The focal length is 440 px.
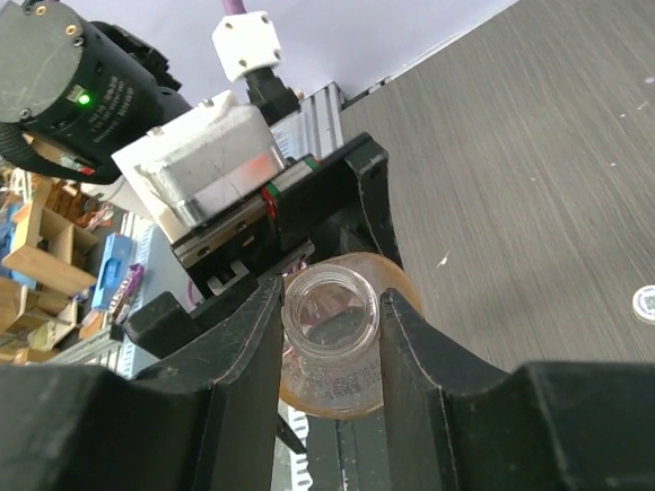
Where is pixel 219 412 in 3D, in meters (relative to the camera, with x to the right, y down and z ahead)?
(-0.016, 0.025, 0.066)

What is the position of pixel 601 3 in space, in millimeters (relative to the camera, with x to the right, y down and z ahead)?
(312, -276, 485)

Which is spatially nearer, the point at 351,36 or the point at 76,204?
the point at 351,36

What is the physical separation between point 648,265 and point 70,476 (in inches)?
17.05

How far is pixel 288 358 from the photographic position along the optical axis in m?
0.153

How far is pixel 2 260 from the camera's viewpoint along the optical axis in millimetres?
2339

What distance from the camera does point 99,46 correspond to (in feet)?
0.603

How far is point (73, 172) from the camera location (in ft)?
0.716

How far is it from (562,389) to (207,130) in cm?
13.0

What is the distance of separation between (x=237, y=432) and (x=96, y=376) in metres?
0.043

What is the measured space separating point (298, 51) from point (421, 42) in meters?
0.192

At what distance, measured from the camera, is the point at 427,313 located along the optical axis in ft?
1.531

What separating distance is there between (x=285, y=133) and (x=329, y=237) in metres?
0.537

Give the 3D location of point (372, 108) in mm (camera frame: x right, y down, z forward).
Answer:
(66, -203, 652)

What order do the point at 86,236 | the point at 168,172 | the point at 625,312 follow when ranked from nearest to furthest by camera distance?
the point at 168,172, the point at 625,312, the point at 86,236

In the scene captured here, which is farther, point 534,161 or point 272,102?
point 534,161

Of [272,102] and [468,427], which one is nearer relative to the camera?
[468,427]

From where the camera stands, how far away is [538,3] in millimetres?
541

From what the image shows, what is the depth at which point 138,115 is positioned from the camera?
0.671 feet

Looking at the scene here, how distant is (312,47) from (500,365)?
53.3 centimetres

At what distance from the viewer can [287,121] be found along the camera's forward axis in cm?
77.3

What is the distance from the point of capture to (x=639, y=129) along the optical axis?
15.97 inches

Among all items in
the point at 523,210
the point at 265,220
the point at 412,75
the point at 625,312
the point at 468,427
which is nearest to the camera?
the point at 468,427
